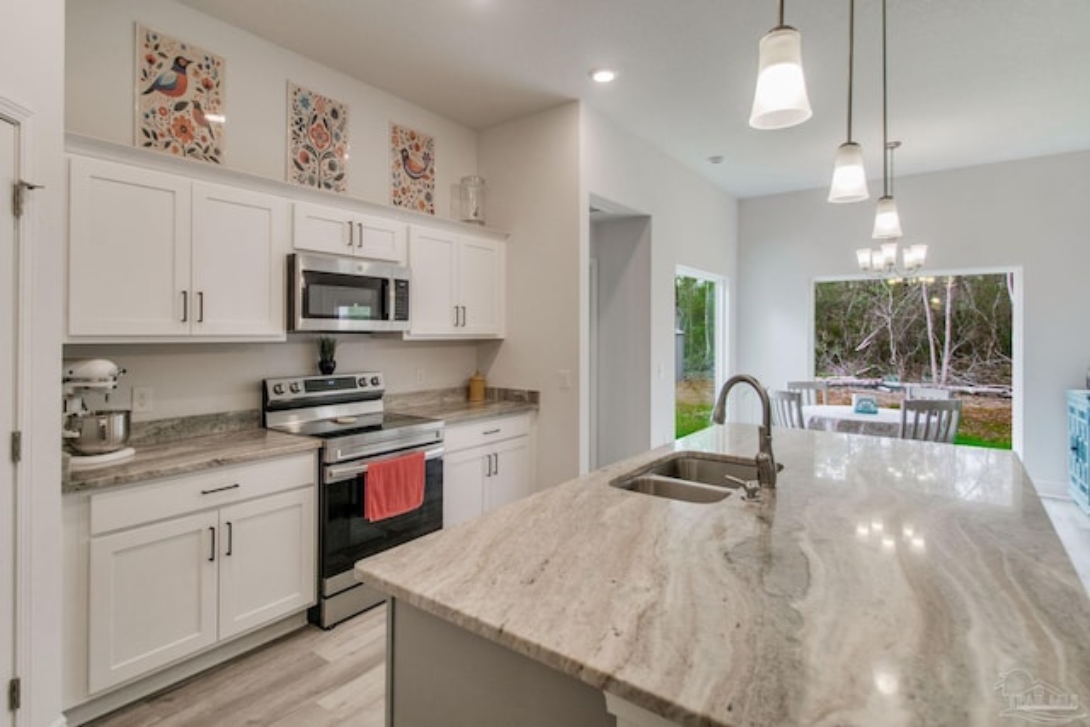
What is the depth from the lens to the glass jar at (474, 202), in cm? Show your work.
Opposite edges: (472, 175), (472, 223)
Real size parallel to the image plane ≈ 35.9 cm
Apparent size = 223 − 175 = 48 px
Focal length ≈ 550 px
Distance from the camera = focal length × real size ÷ apparent size = 550 × 35.9 ÷ 48 = 411.4 cm
